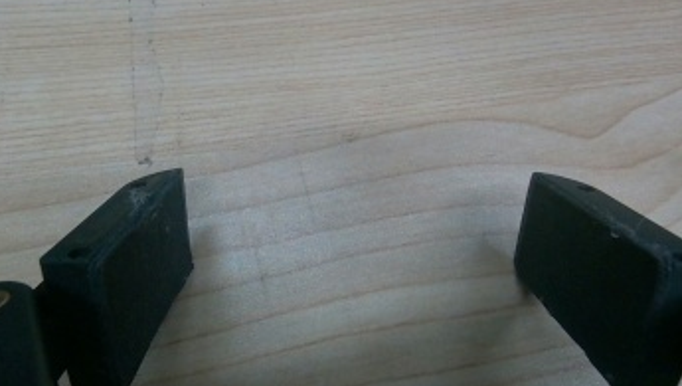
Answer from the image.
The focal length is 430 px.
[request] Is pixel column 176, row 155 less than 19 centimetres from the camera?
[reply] yep
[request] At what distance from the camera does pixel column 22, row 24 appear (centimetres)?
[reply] 13.0 centimetres
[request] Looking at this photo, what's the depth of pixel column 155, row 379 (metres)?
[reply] 0.089 metres
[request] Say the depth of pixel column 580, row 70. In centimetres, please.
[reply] 13.4 centimetres
